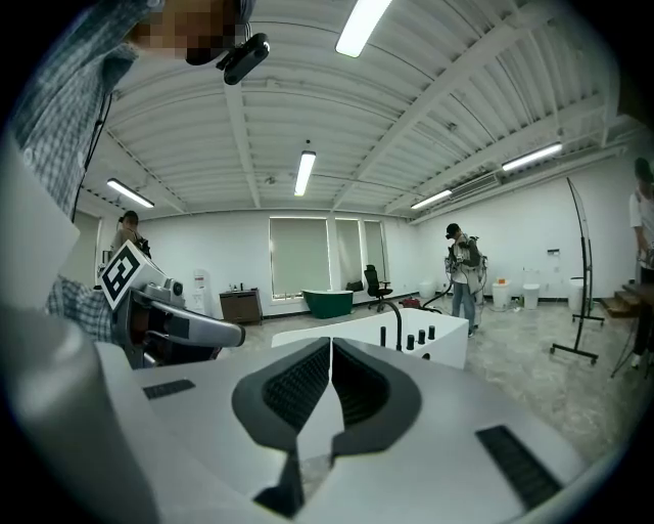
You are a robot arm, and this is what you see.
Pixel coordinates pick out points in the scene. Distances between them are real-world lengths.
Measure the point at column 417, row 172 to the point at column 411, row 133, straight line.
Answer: 119 cm
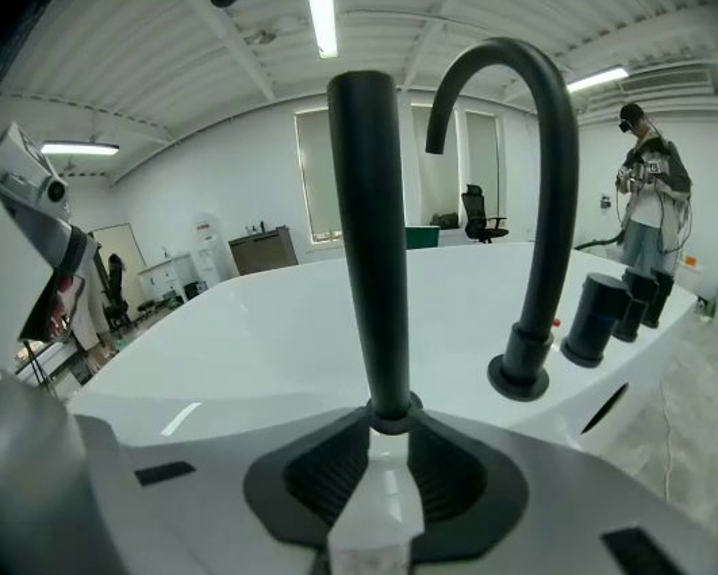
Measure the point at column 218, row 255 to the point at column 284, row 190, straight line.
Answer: 154 cm
